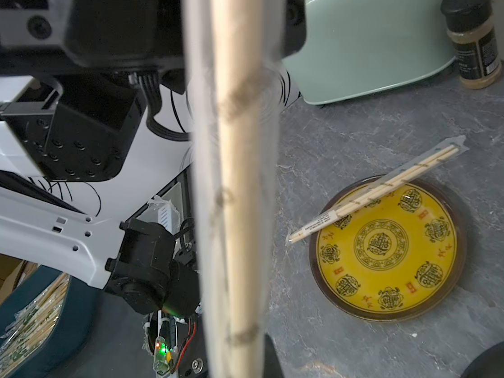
Side to side, the width of the yellow plate near (389, 257) is about 13.9 cm.
The camera depth at the yellow plate near (389, 257) is 30.6 cm.
The spice jar near (467, 9) and the yellow plate near (389, 257) are 23.4 cm apart.
